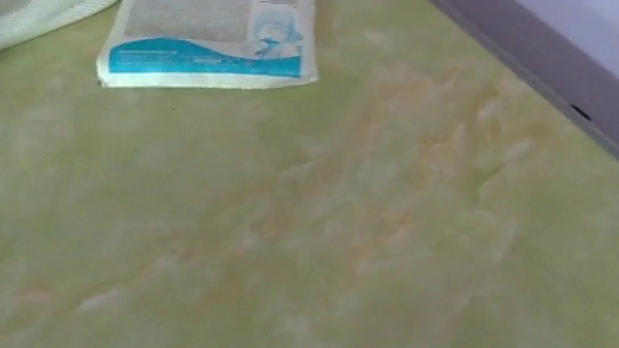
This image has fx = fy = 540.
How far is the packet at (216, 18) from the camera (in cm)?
25.6
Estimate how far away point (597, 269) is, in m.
0.213
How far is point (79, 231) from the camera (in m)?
0.200
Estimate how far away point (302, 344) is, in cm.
18.4
